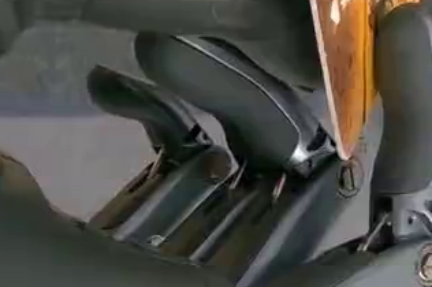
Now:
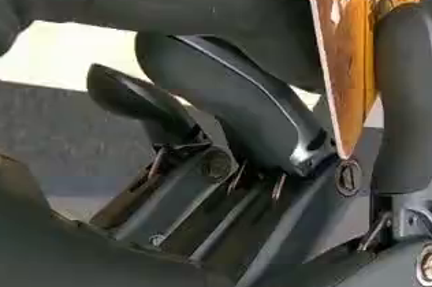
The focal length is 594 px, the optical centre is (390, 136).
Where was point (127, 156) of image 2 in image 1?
[27, 73]
